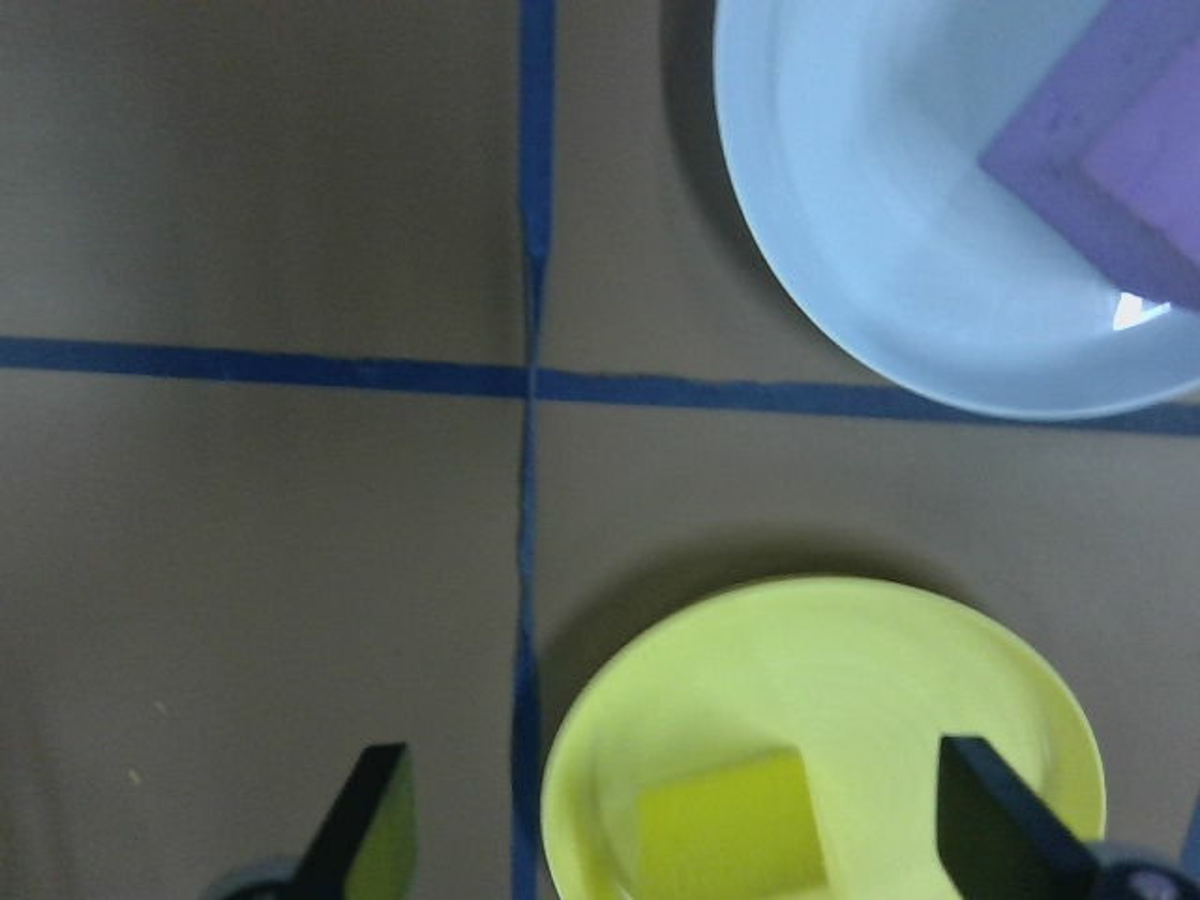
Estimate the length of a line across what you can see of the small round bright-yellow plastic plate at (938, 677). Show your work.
Actual size ≈ 17.5 cm
Opposite edges: (555, 738), (1094, 738)
Size in pixels = 1094 − 555 = 539 px
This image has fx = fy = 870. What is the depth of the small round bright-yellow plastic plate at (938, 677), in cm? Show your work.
Depth = focal length × actual size / size in pixels = 870 × 17.5 / 539 = 28.2 cm
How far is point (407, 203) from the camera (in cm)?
25.8
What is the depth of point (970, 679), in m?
0.29
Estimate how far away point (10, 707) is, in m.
0.33
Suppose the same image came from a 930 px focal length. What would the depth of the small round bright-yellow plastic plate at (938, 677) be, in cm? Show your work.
Depth = focal length × actual size / size in pixels = 930 × 17.5 / 539 = 30.2 cm
